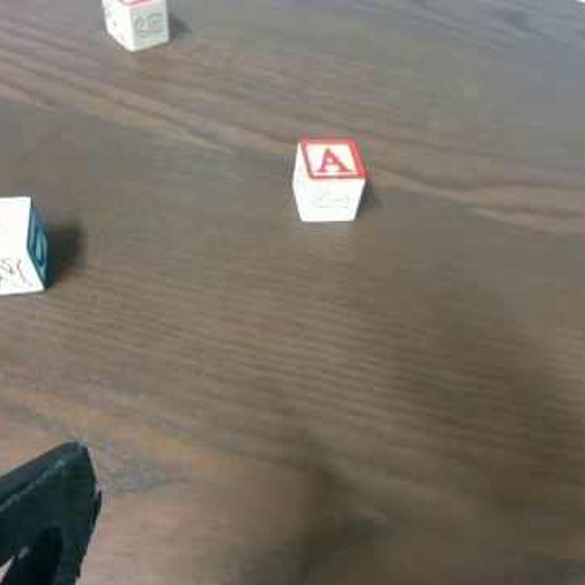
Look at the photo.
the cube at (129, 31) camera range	32.9 cm
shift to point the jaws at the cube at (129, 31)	13.7 cm to the left; 8.3 cm up
